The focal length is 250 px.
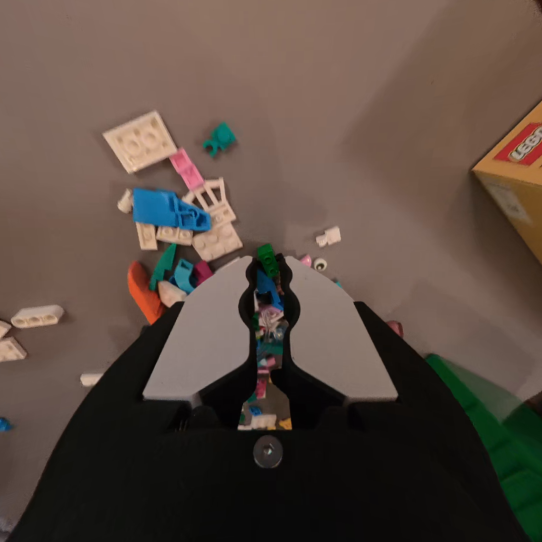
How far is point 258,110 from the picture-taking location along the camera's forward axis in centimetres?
11.1

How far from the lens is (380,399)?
0.06 meters

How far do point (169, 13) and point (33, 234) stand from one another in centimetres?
11.4

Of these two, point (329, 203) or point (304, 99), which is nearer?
point (304, 99)

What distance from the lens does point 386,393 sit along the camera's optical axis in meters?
0.06

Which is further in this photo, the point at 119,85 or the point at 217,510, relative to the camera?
the point at 119,85

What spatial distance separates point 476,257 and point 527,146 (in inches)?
3.02

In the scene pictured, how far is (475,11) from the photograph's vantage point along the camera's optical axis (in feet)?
0.34

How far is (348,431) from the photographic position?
5.3 centimetres

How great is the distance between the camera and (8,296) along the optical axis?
14.0 centimetres

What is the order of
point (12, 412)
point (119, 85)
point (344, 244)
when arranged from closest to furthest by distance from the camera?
point (119, 85) → point (344, 244) → point (12, 412)

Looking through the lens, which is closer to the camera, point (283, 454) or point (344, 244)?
point (283, 454)

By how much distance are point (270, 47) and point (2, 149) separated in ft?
0.38

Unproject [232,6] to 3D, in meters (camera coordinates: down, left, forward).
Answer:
(-0.095, 0.014, 0.093)

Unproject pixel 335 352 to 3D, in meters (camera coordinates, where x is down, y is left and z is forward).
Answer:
(0.024, -0.019, 0.075)

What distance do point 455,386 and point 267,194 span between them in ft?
0.70

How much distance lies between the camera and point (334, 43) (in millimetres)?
103

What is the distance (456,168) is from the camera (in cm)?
13.9

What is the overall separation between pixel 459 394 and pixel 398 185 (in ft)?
0.57

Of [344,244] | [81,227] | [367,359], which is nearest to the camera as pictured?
[367,359]

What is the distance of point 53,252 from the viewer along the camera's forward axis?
0.429 feet

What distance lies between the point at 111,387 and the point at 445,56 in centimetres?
17.5

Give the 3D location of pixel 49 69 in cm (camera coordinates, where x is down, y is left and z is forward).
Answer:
(-7.4, 8.1, 9.5)
